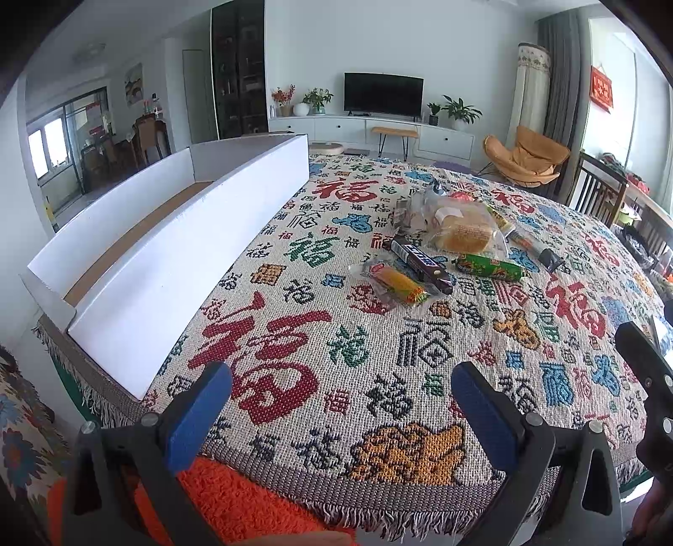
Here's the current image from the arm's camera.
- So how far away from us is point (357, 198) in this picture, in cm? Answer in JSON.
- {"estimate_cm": 43.0}
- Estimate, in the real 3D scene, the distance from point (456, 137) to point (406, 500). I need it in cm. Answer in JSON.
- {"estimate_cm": 297.9}
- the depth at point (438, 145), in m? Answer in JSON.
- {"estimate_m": 2.321}
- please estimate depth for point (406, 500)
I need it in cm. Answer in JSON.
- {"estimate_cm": 12.3}
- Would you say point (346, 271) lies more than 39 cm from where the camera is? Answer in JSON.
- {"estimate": false}
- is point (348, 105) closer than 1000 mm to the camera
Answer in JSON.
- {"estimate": false}
